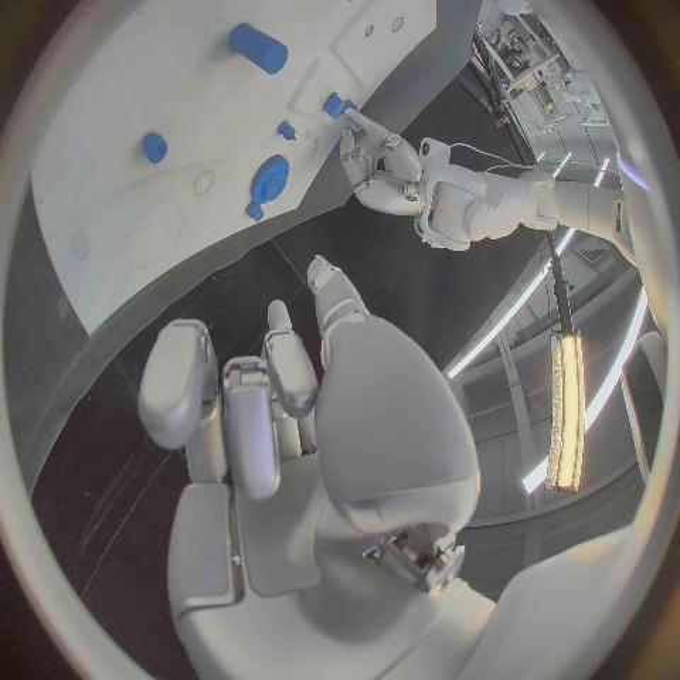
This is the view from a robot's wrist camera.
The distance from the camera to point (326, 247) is 94.9 centimetres.
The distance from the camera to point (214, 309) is 70.2 centimetres.
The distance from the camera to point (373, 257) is 95.5 centimetres.
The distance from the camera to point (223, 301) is 72.8 centimetres.
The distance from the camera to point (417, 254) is 92.3 centimetres.
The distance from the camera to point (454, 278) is 95.8 centimetres.
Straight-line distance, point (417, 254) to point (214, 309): 100.0 centimetres.
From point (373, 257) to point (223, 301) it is 74.6 centimetres.
